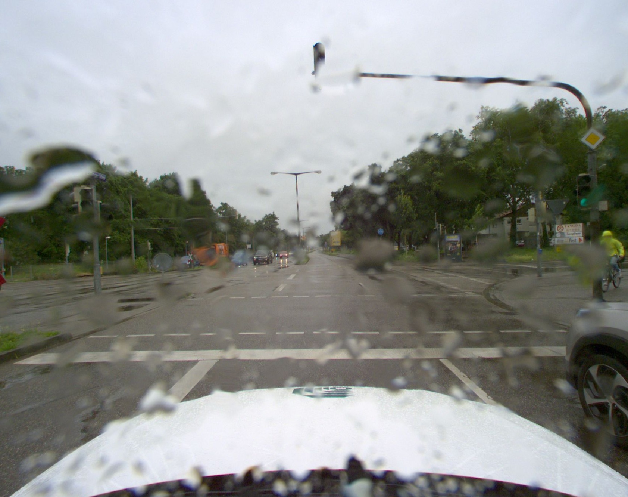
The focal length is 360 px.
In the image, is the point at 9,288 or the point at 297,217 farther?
the point at 297,217

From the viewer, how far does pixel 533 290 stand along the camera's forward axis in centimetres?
1164

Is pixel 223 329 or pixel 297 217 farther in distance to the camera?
pixel 297 217

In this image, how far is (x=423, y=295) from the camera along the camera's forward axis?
11.5 metres

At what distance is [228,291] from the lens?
13654 mm

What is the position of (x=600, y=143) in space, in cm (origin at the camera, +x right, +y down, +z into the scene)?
(726, -261, 909)

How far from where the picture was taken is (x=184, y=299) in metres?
12.0

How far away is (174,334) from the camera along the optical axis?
22.3ft

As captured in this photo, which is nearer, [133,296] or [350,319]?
[350,319]

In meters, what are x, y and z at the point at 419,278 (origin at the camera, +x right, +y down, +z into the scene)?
(5.00, 1.38, 17.02)

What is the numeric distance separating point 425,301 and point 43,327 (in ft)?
29.7

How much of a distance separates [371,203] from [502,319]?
42.3 m

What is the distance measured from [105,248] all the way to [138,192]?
14524mm

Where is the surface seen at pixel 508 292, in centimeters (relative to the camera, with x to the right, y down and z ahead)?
(651, 143, 1200)

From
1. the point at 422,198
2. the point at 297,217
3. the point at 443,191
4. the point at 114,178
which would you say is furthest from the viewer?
the point at 114,178

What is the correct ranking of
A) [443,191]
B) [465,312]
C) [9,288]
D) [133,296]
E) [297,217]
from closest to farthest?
[9,288], [465,312], [133,296], [297,217], [443,191]

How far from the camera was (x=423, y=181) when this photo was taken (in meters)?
41.6

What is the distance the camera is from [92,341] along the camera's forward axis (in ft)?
21.3

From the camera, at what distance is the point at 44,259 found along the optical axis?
6.76m

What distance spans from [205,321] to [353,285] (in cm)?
790

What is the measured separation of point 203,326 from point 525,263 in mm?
27231

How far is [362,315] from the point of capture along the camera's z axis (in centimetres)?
831

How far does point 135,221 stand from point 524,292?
2385 inches
